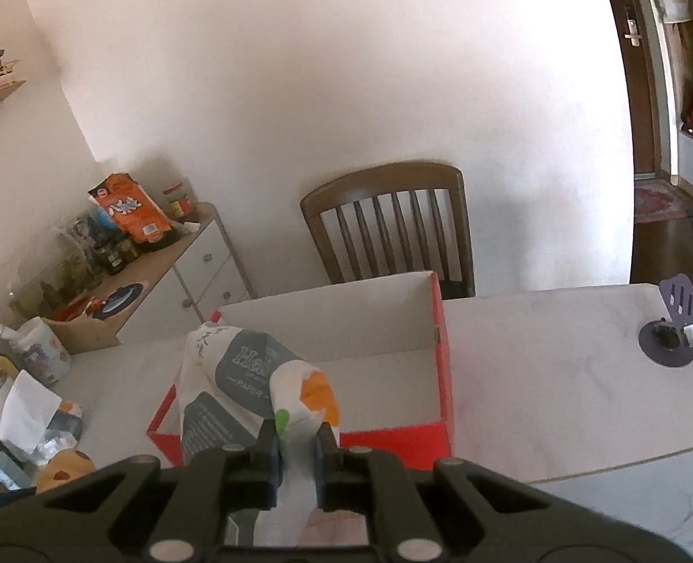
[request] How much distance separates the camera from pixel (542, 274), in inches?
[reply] It's 48.7 inches away.
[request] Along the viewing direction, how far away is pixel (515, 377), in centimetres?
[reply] Approximately 43.3 centimetres.
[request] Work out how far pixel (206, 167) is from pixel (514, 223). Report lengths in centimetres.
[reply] Around 93.1 centimetres.
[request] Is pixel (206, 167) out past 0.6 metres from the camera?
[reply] Yep.
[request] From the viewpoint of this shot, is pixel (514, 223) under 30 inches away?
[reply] Nope.
